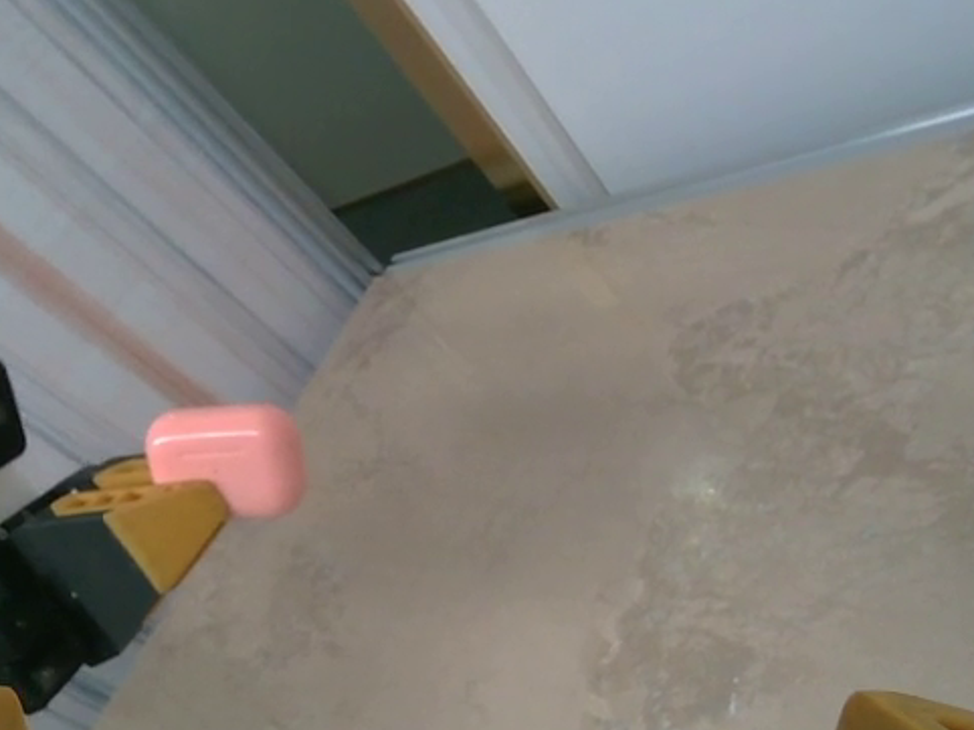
If you guide a person sharing the camera's view toward the pink charging case at pixel <235, 445> by clock directions, with 12 straight ahead, is it closer to 9 o'clock or 3 o'clock? -> 9 o'clock
If the camera rolled a half turn around its lens axis, which side of the image would the pink charging case at pixel <235, 445> be on, left or right? -> right
